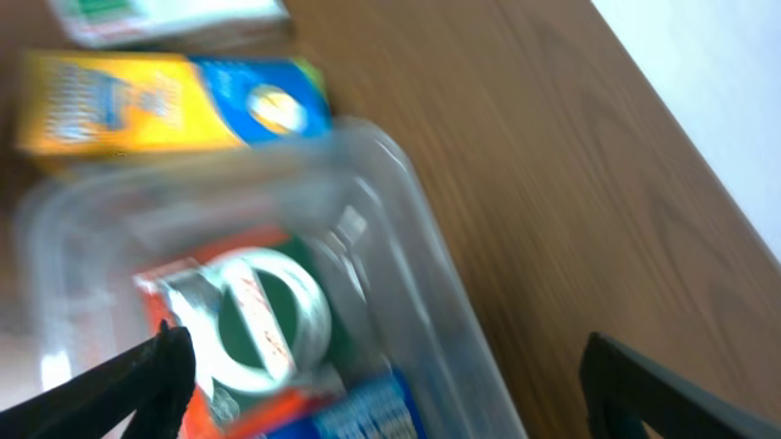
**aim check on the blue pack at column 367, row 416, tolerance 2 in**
No.

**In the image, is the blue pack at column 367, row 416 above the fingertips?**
No.

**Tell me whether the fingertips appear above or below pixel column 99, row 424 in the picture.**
Above.

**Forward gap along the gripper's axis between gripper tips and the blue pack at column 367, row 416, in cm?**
6.0

